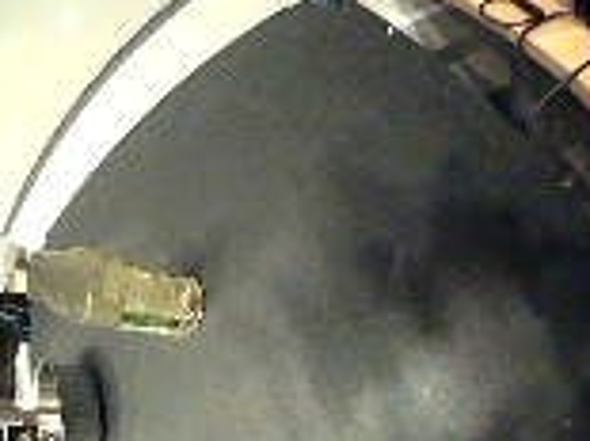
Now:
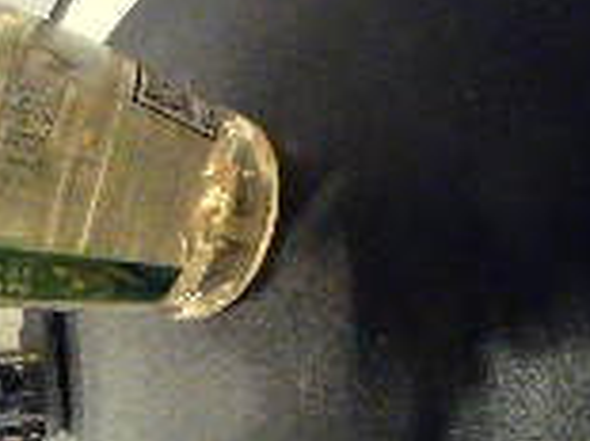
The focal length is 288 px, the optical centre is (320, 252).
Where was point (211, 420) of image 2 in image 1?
[186, 371]
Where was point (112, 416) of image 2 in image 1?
[141, 404]
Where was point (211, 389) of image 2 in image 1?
[185, 360]
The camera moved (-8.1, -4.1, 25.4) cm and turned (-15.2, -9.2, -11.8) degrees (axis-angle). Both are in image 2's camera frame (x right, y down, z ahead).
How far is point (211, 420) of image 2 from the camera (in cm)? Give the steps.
Same point in image 1: (186, 371)
Lens distortion: too large to triangulate
Depth by eye: about 9.7 cm
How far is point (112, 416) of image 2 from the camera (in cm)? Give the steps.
Same point in image 1: (141, 404)
Lens distortion: too large to triangulate
Depth by eye: about 14.1 cm
